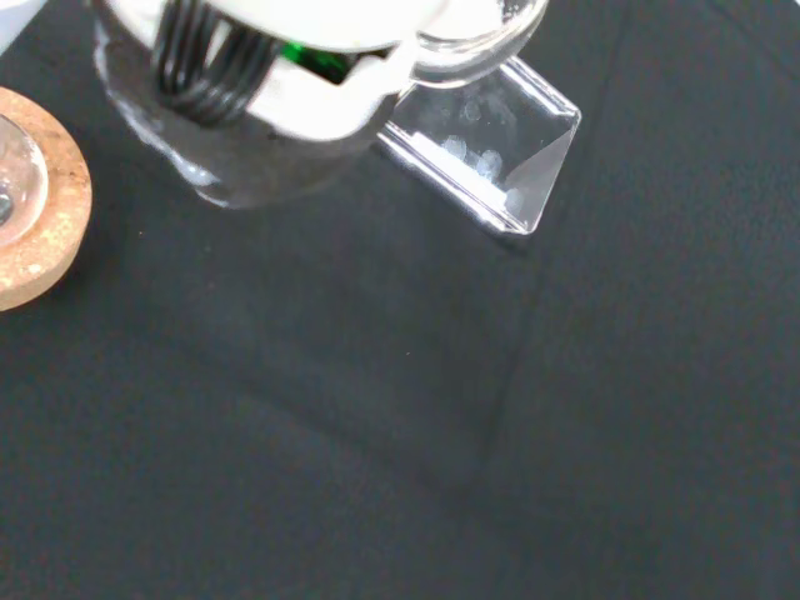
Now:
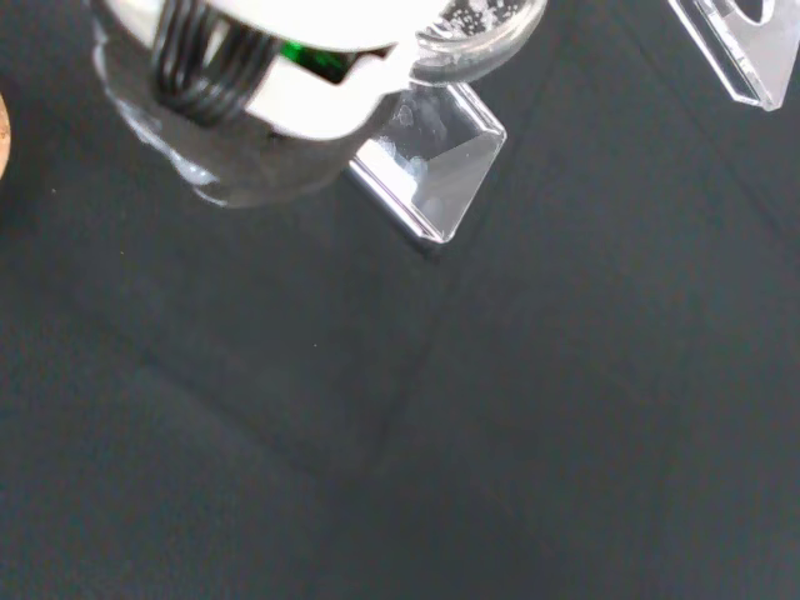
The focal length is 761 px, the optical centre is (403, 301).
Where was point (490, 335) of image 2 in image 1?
[591, 323]
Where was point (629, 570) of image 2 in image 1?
[779, 556]
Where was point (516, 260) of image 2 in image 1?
[609, 242]
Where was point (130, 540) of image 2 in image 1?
[250, 564]
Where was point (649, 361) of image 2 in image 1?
[772, 331]
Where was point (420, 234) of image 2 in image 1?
[502, 228]
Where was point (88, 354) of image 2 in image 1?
[189, 385]
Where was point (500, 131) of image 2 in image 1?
[574, 112]
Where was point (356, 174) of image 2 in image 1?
[428, 175]
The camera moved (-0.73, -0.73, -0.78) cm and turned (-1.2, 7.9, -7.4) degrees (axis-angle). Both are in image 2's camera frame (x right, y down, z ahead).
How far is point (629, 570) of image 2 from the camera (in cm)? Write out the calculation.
In image 1: (779, 556)
Lens distortion: small
With the camera's turn undone = (779, 556) rotated by (1.2, -7.9, 7.4) degrees = (622, 563)
Parallax in x = 622 - 629 = -7 px, too small to triangulate
Depth ≈ 47.6 cm
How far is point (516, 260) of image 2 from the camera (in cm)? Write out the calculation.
In image 1: (609, 242)
Lens distortion: small
With the camera's turn undone = (609, 242) rotated by (1.2, -7.9, 7.4) degrees = (507, 247)
Parallax in y = 247 - 260 = -13 px
Pixels from centre = 247 - 301 = -54 px
Depth = (focal length × move down - pixels from centre × move ahead) / parallax = (761 × (-0.73) - (-54) × (-0.78)) / (-13) = (-555.53 - 42.12) / (-13) = -597.65 / (-13) = 46.0 cm
